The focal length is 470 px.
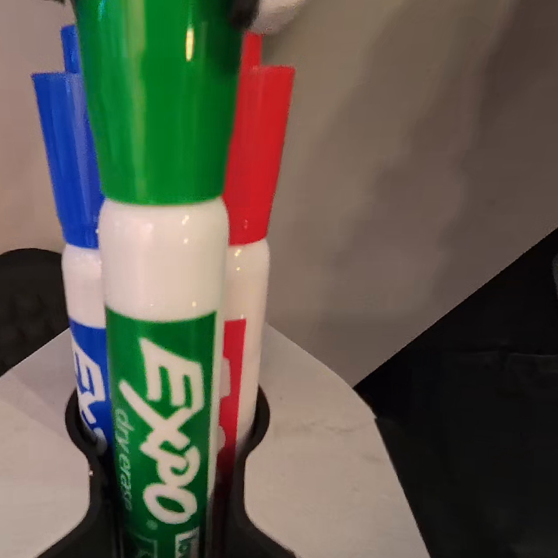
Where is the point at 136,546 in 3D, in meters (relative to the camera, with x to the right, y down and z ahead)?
(-0.025, 0.047, 0.072)

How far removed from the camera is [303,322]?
284mm

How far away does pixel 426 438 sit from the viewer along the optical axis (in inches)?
15.32

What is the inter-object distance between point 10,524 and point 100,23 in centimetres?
6.5

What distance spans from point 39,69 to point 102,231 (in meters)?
0.208

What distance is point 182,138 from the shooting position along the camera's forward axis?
2.07 inches

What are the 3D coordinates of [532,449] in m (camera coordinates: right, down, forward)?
(0.179, 0.131, 0.379)

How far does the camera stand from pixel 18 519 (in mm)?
59

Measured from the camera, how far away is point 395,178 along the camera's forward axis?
27.5 cm

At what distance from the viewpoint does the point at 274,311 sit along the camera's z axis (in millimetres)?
279

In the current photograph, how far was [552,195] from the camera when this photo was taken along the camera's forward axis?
296 millimetres

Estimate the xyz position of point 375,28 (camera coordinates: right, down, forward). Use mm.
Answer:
(37, -108, 254)

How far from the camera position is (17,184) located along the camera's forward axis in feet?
0.750

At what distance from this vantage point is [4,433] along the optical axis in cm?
7.4
